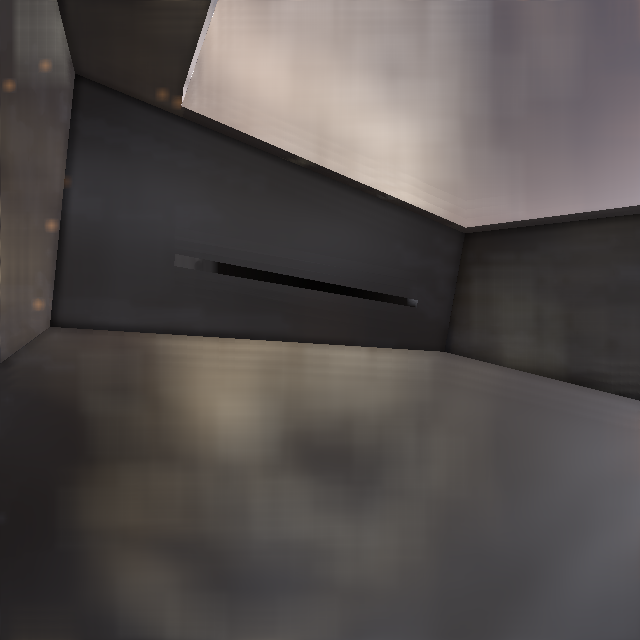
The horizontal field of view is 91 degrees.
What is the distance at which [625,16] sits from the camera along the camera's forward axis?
89mm

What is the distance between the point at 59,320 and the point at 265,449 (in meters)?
0.176

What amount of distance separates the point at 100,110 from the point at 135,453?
0.205m

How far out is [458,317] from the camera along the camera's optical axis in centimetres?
36.1

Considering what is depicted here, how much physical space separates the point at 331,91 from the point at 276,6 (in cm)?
4.2

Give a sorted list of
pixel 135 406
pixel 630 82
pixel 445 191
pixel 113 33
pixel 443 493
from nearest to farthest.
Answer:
pixel 443 493 < pixel 135 406 < pixel 630 82 < pixel 113 33 < pixel 445 191

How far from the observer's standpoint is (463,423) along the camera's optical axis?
0.118 meters

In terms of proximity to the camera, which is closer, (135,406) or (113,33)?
(135,406)

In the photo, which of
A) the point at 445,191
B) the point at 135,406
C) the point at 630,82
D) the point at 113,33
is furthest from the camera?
the point at 445,191

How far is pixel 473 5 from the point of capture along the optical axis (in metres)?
0.093

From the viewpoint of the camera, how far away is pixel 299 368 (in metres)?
0.169

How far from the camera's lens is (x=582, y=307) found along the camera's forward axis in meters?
0.265

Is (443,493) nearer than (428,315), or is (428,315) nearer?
(443,493)

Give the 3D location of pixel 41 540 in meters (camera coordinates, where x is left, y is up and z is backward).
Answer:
(0.037, -0.030, -0.042)

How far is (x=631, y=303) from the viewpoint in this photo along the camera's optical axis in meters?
0.240

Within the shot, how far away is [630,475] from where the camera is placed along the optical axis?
93 millimetres

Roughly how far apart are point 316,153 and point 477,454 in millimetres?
188

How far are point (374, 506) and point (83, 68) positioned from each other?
24.1 cm

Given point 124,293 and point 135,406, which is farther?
point 124,293

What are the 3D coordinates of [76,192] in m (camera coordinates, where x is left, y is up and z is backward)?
(0.138, 0.072, -0.178)

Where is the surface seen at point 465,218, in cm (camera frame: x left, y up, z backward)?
(-13.1, 9.1, -28.2)

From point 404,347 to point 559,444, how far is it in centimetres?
22.6

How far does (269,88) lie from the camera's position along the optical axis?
14.4cm
